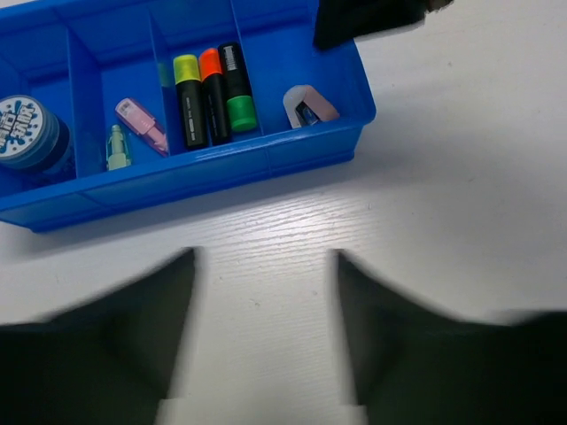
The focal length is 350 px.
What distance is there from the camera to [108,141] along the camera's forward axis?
357mm

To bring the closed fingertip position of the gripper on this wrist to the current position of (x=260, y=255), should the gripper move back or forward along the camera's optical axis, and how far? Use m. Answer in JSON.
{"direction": "forward", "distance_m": 0.183}

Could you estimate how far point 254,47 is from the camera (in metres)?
0.389

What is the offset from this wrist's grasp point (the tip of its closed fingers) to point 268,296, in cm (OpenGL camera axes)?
(-0.2, -5.8, -17.3)

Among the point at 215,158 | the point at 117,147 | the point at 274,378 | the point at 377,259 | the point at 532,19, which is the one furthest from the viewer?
the point at 532,19

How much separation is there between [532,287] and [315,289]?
0.197 m

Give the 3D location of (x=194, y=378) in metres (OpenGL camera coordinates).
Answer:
(-0.074, -0.145, -0.309)

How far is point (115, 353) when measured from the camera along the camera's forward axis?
69 millimetres

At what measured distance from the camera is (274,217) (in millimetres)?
341

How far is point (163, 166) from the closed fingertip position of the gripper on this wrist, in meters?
0.158

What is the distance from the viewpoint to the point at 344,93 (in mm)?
321

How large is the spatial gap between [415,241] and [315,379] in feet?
0.510

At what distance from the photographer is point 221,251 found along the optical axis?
0.336 metres

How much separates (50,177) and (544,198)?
474 mm

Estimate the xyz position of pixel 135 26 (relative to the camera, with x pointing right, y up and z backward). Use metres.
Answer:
(-0.147, 0.197, -0.356)

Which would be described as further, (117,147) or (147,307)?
(117,147)

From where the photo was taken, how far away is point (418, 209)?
1.101 feet

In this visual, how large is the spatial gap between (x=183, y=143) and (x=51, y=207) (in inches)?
5.20

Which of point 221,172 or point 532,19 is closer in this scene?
point 221,172

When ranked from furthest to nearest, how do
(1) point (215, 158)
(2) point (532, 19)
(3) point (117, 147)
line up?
(2) point (532, 19) → (3) point (117, 147) → (1) point (215, 158)

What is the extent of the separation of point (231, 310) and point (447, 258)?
0.679ft

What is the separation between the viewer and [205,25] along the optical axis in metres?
0.376

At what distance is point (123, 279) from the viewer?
33.4 cm

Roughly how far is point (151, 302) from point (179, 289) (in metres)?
0.022

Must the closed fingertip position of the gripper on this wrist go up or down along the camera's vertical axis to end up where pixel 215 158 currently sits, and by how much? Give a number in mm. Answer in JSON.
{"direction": "up", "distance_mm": 61}

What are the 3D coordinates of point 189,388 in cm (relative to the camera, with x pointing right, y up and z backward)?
(-7.8, -15.3, -30.7)

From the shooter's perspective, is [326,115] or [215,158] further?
[326,115]
